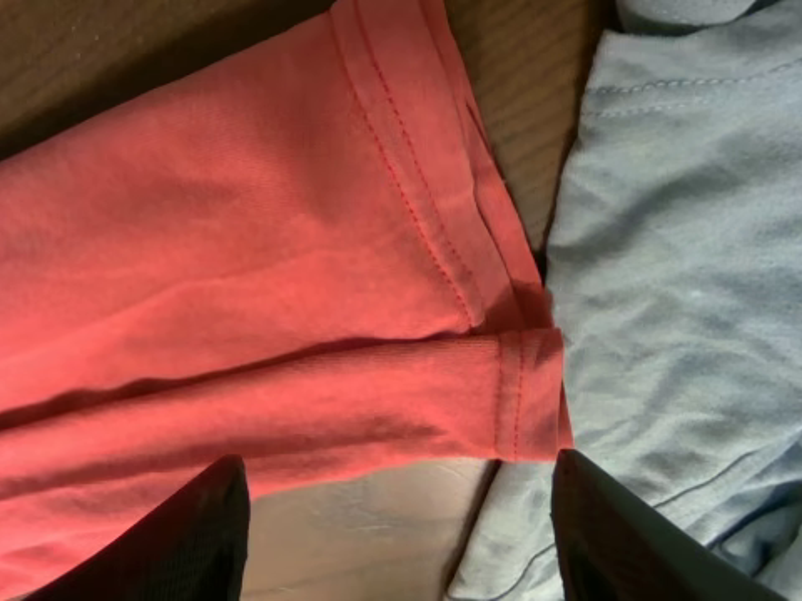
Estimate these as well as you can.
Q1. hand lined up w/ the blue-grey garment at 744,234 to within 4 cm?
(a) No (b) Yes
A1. (a)

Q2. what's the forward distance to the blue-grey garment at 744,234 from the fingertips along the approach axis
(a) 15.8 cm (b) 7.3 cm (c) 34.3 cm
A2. (b)

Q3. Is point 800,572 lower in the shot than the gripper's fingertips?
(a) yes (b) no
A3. (a)

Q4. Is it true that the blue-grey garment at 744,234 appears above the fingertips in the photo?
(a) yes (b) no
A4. (a)

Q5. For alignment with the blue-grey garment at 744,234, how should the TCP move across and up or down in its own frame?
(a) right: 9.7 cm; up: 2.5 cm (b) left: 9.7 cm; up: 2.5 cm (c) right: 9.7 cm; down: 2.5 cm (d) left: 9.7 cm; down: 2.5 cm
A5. (a)

